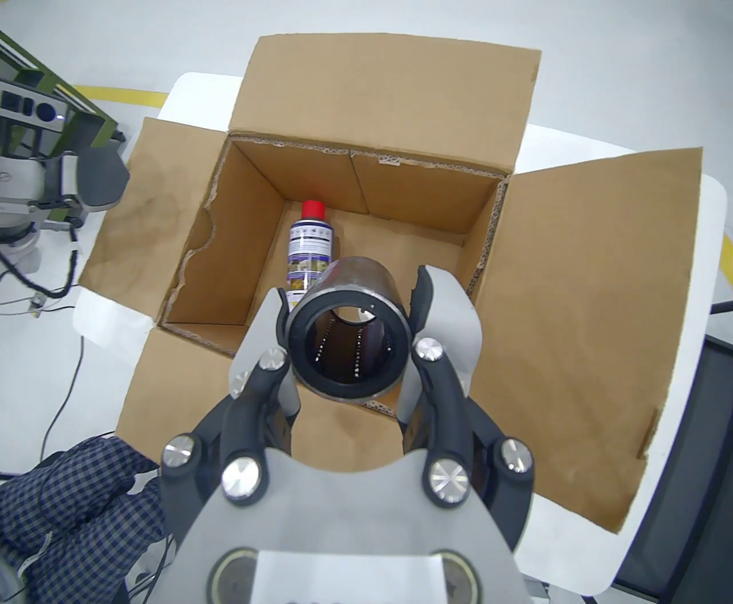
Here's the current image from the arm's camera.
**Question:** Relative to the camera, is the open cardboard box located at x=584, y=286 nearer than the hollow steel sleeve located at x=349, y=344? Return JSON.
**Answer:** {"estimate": false}

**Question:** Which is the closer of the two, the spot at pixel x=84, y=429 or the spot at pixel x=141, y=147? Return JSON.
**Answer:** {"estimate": "spot at pixel x=141, y=147"}

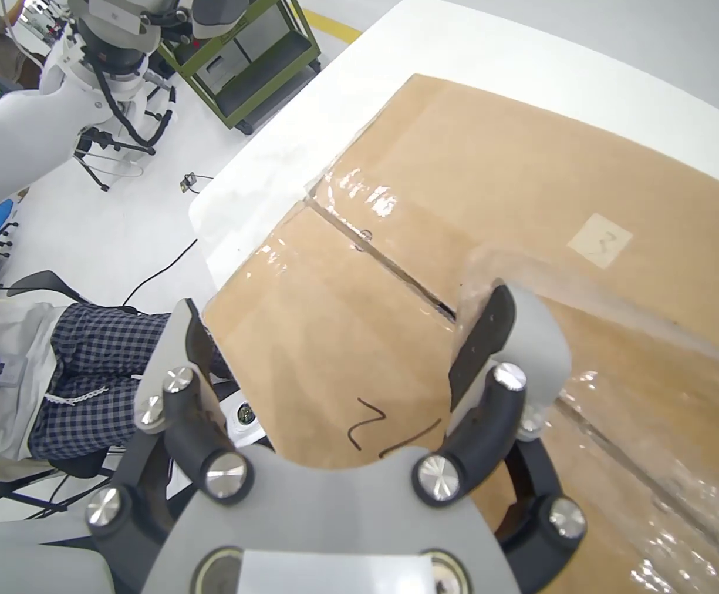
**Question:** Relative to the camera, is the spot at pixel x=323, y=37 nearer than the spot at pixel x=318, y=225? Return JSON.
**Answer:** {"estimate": false}

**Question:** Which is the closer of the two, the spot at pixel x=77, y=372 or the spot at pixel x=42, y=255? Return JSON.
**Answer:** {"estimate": "spot at pixel x=77, y=372"}

